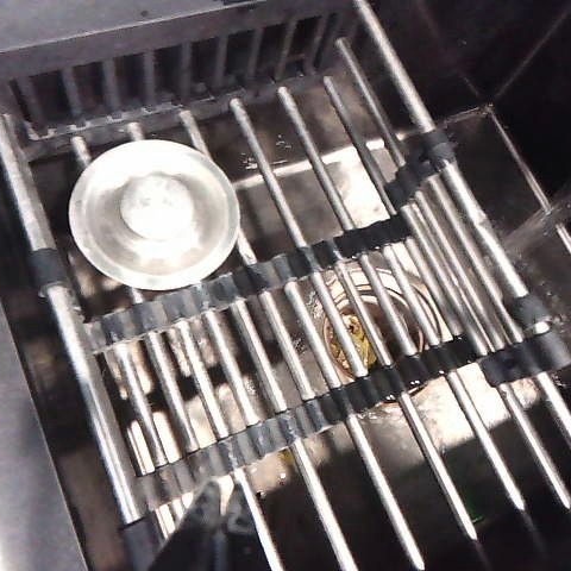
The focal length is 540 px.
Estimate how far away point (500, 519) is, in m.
0.29
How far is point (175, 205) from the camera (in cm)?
28.2
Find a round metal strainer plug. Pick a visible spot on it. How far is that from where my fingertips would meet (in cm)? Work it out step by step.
Where the fingertips would meet: pixel (223, 503), depth ~ 9.5 cm
Round metal strainer plug: pixel (154, 213), depth ~ 27.8 cm
Forward = object depth - fingertip depth = 27.8 - 9.5 = 18.3 cm
Right of the fingertips ~ -5.4 cm
Down from the fingertips ~ -7.6 cm
Total distance = sqrt(forward**2 + right**2 + down**2) = sqrt(18.3**2 + (-5.4)**2 + (-7.6)**2) = 20.5 cm
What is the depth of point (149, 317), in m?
0.28
